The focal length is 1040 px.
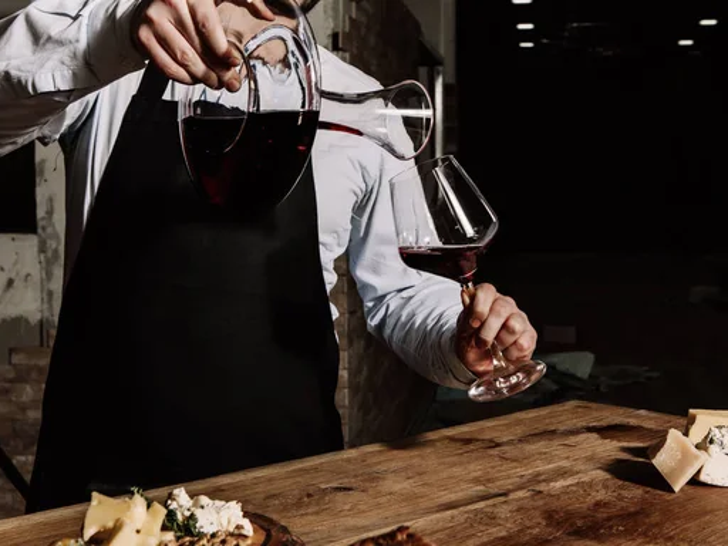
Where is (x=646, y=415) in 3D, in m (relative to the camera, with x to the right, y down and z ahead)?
(0.47, 0.24, 1.75)

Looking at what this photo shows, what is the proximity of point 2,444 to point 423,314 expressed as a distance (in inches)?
86.5

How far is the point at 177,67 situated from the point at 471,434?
794 mm

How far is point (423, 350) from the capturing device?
1.73 metres

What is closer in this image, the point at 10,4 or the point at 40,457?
the point at 40,457

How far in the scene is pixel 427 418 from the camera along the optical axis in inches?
229

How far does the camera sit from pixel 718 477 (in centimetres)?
135

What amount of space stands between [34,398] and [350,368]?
1.06 meters

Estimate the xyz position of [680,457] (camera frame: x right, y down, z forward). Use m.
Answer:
(0.40, 0.24, 1.33)

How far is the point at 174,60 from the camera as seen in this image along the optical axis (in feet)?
3.43

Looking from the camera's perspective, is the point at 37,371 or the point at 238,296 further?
the point at 37,371

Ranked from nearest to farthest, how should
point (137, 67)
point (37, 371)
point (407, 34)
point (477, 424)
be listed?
point (137, 67) < point (477, 424) < point (37, 371) < point (407, 34)

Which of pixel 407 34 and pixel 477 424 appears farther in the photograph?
pixel 407 34

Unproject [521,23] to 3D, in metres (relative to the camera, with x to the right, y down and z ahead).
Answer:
(1.65, -2.62, 10.96)

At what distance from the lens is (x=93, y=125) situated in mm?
1688

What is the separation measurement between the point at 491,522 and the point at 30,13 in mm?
846

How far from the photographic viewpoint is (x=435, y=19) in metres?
6.53

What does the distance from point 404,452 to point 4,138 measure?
29.8 inches

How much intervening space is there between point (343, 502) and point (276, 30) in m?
0.56

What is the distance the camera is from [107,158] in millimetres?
1679

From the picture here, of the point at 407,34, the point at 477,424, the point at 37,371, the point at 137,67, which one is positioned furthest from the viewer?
the point at 407,34

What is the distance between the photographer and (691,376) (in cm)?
669

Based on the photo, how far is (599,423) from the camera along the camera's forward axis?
1695mm
